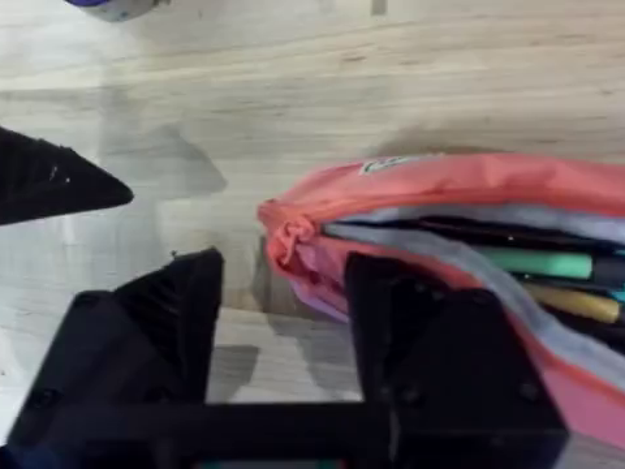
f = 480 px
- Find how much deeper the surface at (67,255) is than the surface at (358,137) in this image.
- Along the optical axis, the surface at (67,255) is offset behind the surface at (358,137) by 2.4 inches.
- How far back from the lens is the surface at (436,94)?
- The camera's distance to the surface at (436,94) comes out to 9.8 inches.
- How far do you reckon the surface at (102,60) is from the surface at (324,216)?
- The actual distance between the surface at (102,60) and the surface at (324,216) is close to 8.3 inches.
